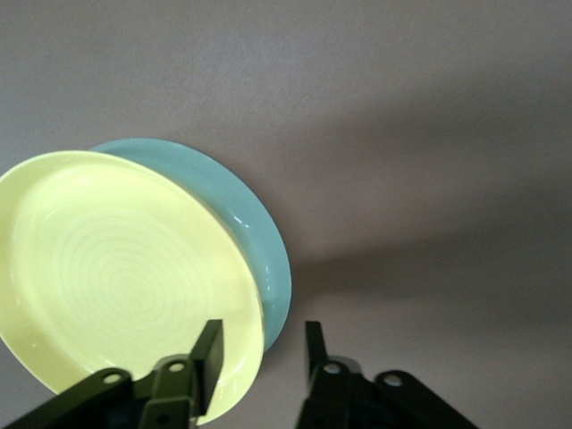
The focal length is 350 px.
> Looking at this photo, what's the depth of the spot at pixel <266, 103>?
Roughly 0.187m.
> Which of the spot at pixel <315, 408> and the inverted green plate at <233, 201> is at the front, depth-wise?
The spot at pixel <315, 408>.
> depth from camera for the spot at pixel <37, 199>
Roughly 0.216m.
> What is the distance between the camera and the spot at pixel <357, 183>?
Roughly 0.191m.
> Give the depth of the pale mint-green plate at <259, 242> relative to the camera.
Roughly 0.206m.
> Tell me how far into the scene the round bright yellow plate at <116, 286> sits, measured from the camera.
Roughly 0.230m.
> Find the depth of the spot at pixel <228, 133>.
Roughly 0.196m.
